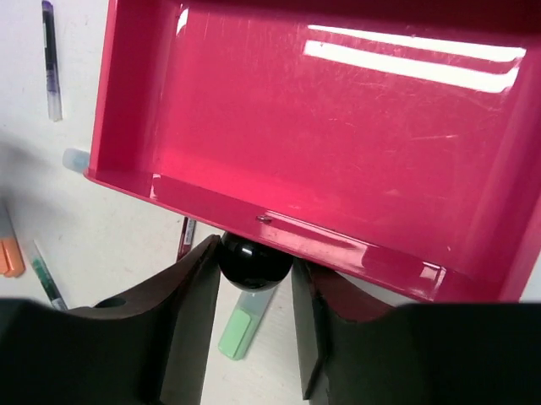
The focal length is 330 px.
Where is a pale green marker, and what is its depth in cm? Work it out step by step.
Position in the image: (252, 304)
Edges: (232, 313), (257, 325)
Apparent size = √((257 − 232)² + (325 − 313)²) = 28 px
Actual size ≈ 2.3 cm
Distance = focal length × actual size ÷ apparent size = 330 × 2.3 ÷ 28 = 27.1 cm
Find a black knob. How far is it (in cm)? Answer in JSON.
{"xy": [254, 266], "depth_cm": 13.2}
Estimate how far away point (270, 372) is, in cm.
27.4
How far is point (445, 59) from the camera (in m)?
0.120
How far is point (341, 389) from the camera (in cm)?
6.1
